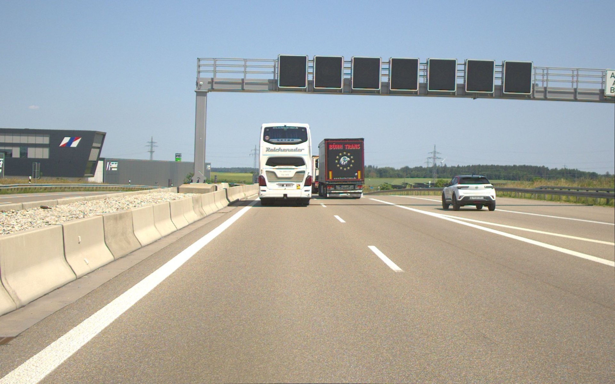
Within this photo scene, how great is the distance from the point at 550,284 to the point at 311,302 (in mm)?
3890

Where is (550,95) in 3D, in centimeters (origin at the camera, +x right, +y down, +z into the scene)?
(1213, -458, 5432)

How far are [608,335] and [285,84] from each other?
145 ft

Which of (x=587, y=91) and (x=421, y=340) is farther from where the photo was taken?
(x=587, y=91)

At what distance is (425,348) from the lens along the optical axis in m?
9.59

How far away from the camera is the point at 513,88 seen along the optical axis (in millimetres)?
53585

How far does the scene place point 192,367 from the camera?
8567mm

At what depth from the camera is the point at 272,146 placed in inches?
2010

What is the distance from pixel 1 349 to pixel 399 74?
4526 centimetres

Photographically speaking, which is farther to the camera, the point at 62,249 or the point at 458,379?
the point at 62,249

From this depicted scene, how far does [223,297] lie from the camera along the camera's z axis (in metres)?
13.3

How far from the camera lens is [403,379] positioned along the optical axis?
8056 millimetres

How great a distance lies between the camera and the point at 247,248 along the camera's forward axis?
21928 millimetres

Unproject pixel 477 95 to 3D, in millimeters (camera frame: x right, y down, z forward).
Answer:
(8494, -4519, 54064)

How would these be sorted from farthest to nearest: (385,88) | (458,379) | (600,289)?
(385,88)
(600,289)
(458,379)

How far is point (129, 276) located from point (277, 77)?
3908 centimetres

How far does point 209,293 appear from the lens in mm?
13786

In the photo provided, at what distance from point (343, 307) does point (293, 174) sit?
38555mm

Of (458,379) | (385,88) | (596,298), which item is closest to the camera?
(458,379)

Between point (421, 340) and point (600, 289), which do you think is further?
point (600, 289)

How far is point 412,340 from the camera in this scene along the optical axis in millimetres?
10050

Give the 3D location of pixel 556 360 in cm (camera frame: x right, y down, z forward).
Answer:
(205, 140, 893)

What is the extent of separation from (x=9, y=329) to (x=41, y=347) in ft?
4.30
